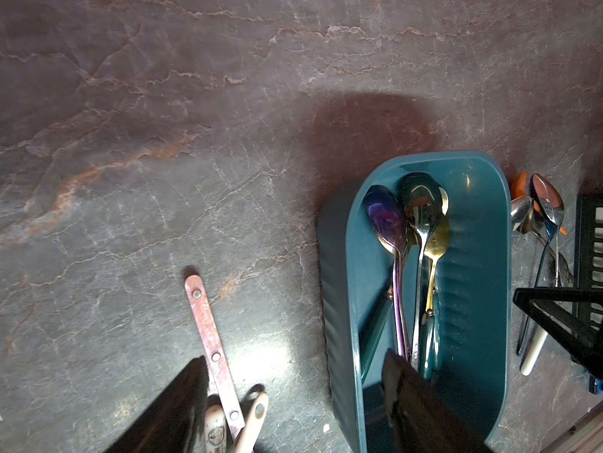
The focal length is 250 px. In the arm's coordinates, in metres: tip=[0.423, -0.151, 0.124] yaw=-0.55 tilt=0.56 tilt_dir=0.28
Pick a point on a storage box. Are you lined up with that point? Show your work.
Storage box: at (487, 255)
Where the gripper would land: (241, 286)
Offset right in the picture ≈ 0.211 m
Offset up in the picture ≈ 0.015 m
Picture right, in the arm's axes = (cos(yaw), sin(yaw)) = (cos(-0.55), sin(-0.55)) = (0.853, -0.523)
Picture up, in the arm's axes = (-sin(yaw), cos(yaw)) = (0.523, 0.853)
Move = offset right × picture right + offset up × picture up = 0.211 × (0.853, -0.523) + 0.015 × (0.523, 0.853) = (0.188, -0.098) m
Target = tip + move = (0.423, -0.151) + (0.188, -0.098) = (0.611, -0.249) m
Length of the move = √(0.188² + (-0.098)²) = 0.212 m
Lined up (within 0.02 m)? 0.212 ≥ 0.02, so no
